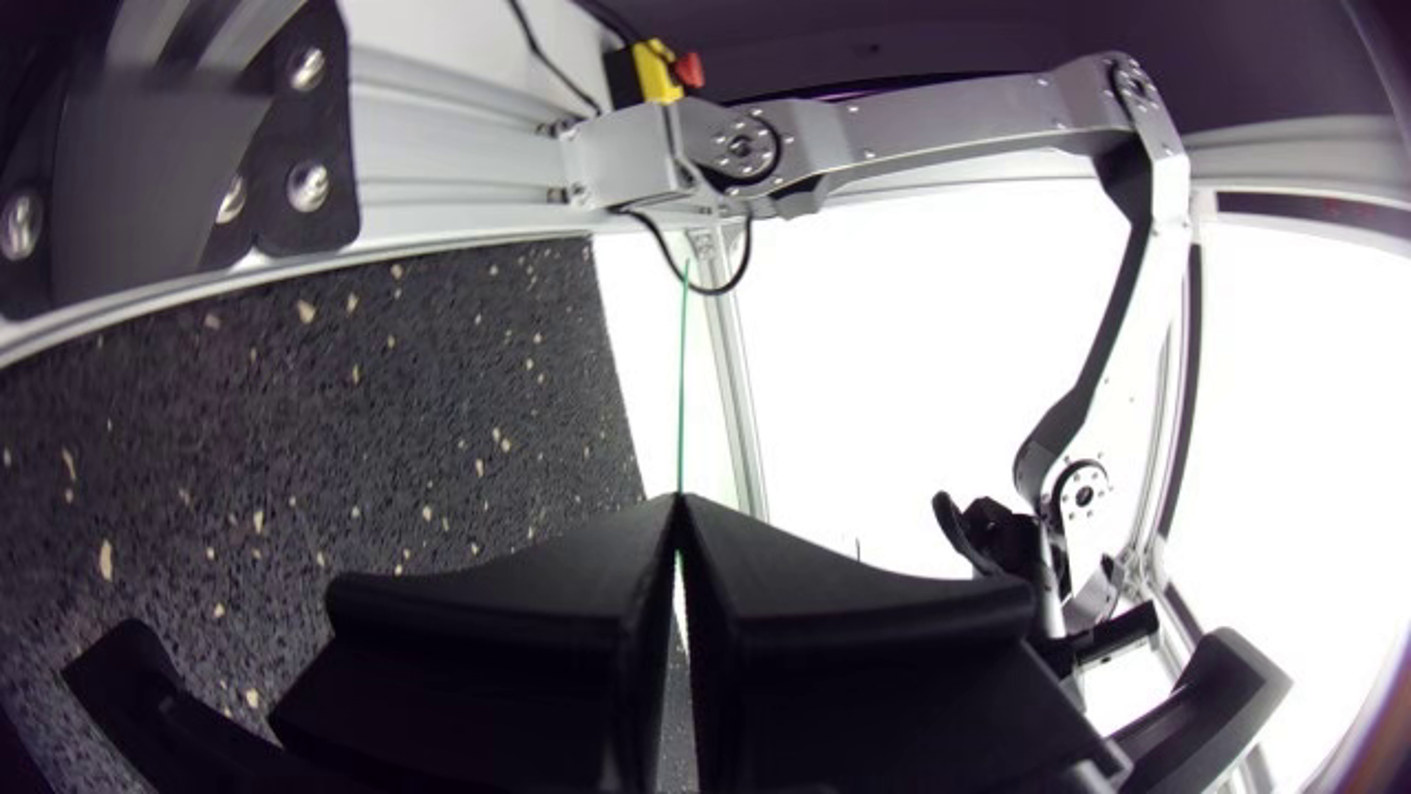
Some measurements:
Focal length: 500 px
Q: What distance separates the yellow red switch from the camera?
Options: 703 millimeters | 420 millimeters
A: 420 millimeters
